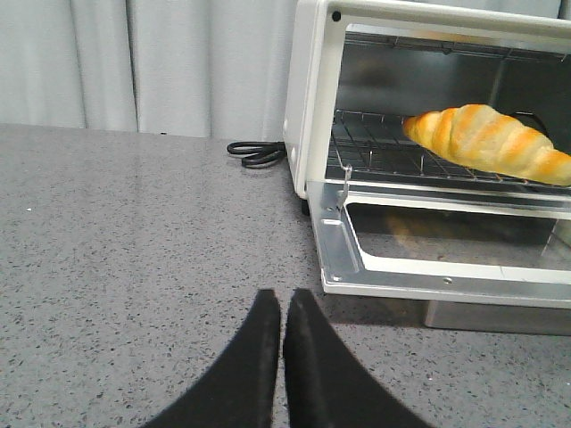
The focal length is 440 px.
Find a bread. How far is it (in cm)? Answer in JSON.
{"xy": [475, 137], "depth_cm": 38.2}
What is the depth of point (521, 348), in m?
0.289
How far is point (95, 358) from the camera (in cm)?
24.6
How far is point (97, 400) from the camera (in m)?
0.222
